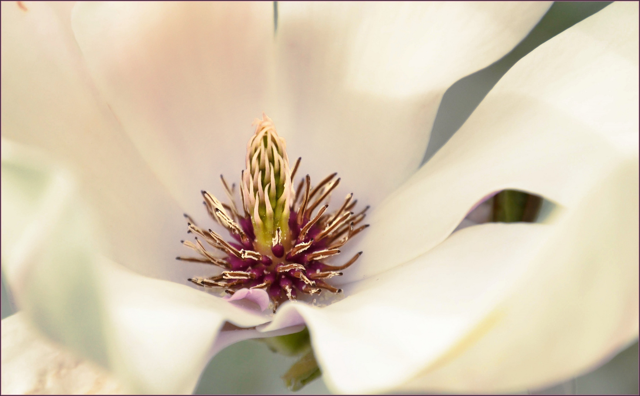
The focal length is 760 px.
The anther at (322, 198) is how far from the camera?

Roughly 116 mm.

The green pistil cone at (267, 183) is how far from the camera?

Roughly 111 mm.

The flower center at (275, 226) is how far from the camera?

Roughly 113 mm.

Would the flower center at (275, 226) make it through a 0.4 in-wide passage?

No.

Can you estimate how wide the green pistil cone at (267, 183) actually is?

Roughly 7 mm.

